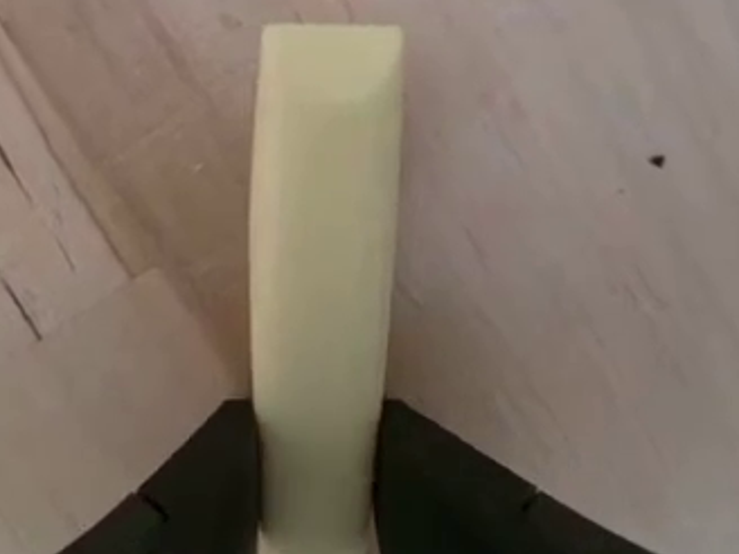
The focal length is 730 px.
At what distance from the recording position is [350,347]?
0.096m

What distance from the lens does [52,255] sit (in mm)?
101

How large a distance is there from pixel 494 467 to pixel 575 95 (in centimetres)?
5.5

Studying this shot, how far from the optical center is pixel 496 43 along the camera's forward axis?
107 millimetres

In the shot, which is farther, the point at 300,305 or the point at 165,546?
the point at 300,305

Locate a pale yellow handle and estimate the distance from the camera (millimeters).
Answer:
(325, 287), 93 millimeters

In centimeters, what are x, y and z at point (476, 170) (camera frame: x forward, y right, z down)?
(10.8, 1.5, -1.5)

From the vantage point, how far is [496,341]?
110 mm

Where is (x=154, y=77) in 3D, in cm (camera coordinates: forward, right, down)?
(10.1, -3.0, -2.8)

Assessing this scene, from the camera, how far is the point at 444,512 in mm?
74

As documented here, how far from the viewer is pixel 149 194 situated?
0.102m

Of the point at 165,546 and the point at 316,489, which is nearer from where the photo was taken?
the point at 165,546

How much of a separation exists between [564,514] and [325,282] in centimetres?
3.9

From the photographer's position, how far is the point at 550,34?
0.108 meters

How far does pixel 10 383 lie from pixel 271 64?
0.060m

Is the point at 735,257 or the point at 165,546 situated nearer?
the point at 165,546

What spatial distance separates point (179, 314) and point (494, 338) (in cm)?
4.6

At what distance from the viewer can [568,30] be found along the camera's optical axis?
0.354 ft
